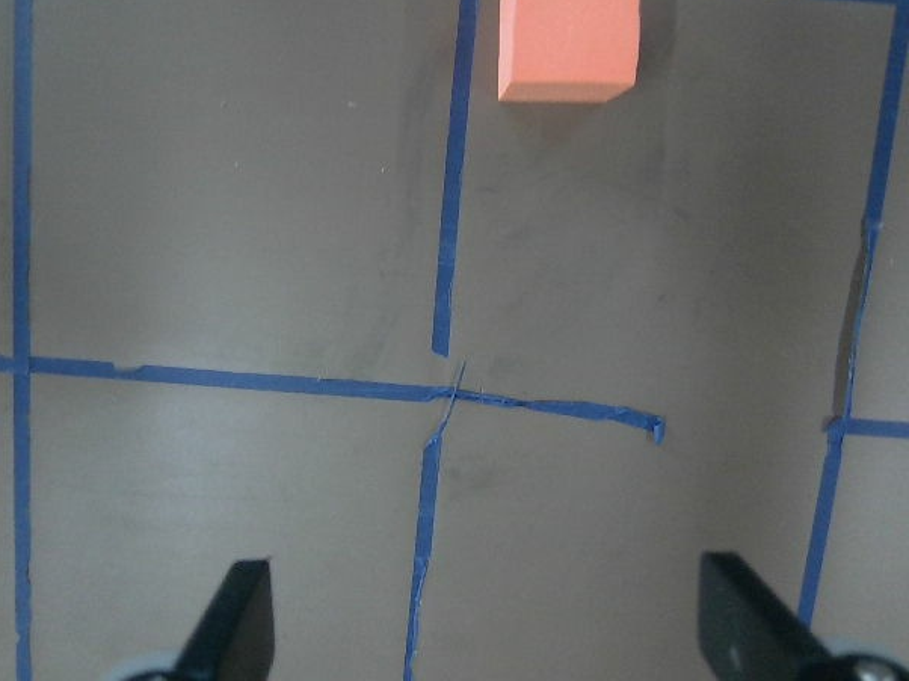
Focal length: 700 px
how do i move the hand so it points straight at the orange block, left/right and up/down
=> Right 5.0 cm; up 18.3 cm.
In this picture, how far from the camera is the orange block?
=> 31.8 cm.
